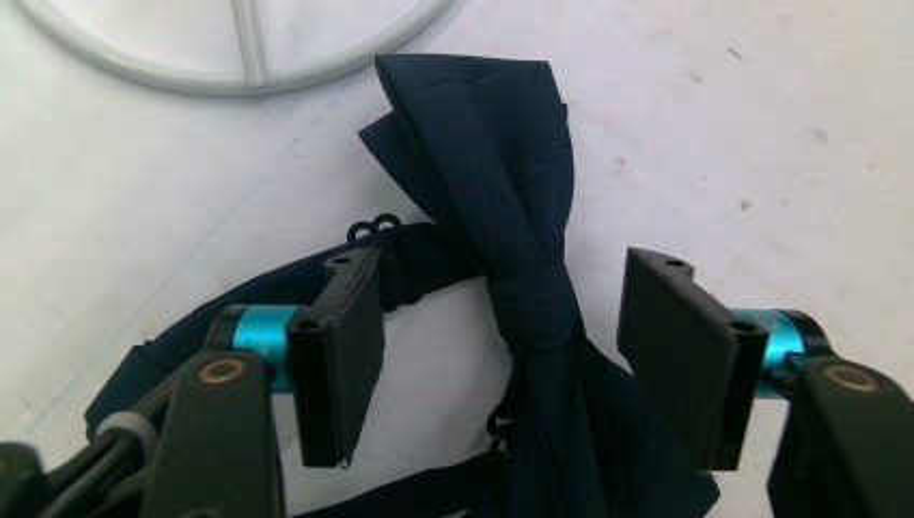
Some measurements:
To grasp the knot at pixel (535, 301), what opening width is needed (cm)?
1.6 centimeters
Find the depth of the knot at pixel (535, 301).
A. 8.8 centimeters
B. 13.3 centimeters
A
